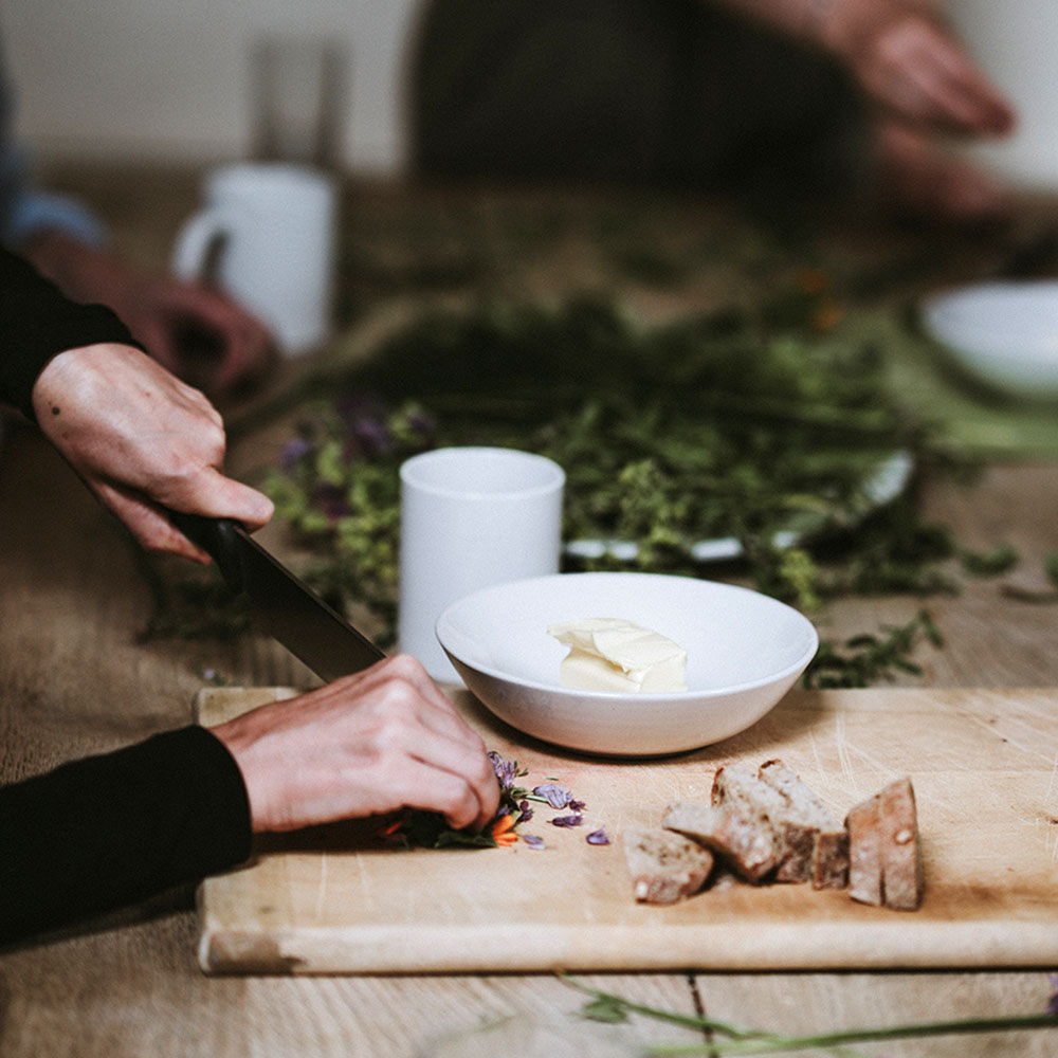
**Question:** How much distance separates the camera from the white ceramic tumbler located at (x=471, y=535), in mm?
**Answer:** 938 millimeters

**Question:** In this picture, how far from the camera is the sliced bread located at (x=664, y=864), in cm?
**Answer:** 77.4 centimeters

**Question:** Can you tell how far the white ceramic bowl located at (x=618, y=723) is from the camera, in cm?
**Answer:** 83.3 centimeters

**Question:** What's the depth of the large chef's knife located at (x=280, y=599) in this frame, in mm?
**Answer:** 863 millimeters

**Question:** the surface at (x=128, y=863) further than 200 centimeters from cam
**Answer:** No

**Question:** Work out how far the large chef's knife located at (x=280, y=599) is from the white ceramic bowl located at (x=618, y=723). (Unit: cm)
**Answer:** 15.9 centimeters

